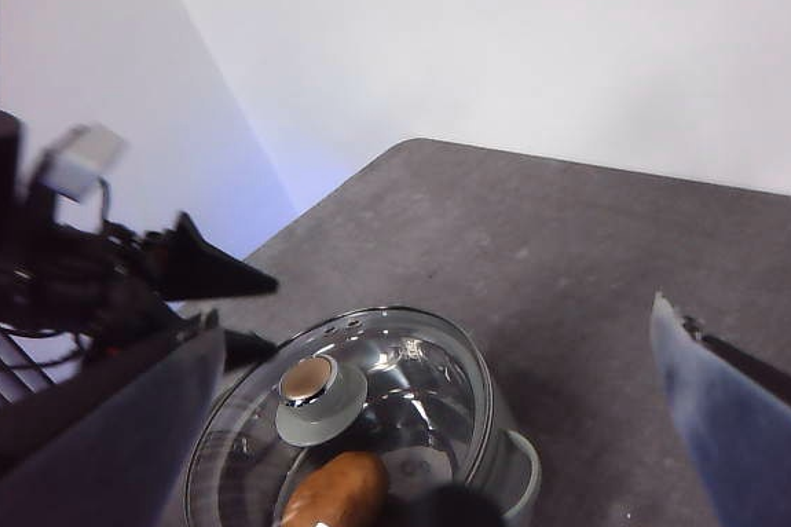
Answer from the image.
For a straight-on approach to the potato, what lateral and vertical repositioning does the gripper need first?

I'd say 0.073 metres left and 0.291 metres down.

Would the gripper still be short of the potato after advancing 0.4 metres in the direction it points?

no

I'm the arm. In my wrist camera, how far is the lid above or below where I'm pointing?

0.276 metres down relative to the gripper axis.

